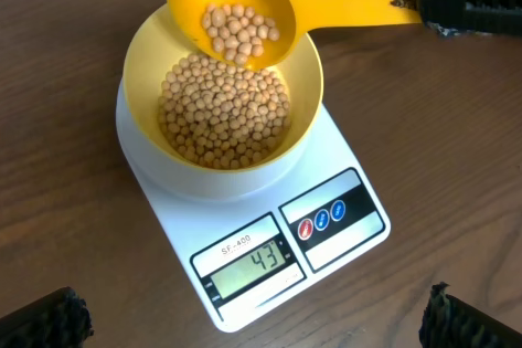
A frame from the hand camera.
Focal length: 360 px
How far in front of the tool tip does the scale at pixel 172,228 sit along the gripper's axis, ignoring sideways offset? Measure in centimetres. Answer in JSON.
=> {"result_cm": 14.2}
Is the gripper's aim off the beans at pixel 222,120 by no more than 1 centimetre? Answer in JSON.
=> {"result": false}
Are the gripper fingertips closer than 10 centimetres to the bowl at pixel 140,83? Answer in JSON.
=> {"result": false}
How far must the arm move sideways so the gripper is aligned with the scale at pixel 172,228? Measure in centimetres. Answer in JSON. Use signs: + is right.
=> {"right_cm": -5.9}
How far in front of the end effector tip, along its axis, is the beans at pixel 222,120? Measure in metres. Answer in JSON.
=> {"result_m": 0.167}
